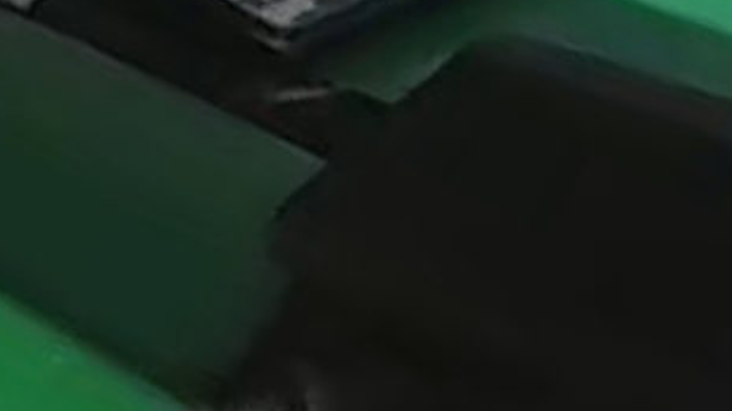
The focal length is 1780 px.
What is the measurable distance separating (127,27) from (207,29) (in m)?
0.050

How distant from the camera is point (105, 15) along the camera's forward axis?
966mm

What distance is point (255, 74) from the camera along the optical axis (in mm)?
918

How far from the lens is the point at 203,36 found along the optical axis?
94.0cm

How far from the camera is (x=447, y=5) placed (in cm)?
93.5

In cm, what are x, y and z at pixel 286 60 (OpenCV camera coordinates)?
(-4.1, -7.5, 91.7)

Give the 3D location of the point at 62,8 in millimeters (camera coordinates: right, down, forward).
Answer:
(-168, -110, 974)

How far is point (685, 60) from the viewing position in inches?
35.76

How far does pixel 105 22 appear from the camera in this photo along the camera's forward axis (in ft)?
3.166

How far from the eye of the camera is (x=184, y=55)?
0.941 meters

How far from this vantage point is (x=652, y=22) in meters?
0.929

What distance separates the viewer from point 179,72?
940mm

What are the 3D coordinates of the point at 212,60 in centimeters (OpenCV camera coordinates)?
(-8.1, -7.6, 93.3)
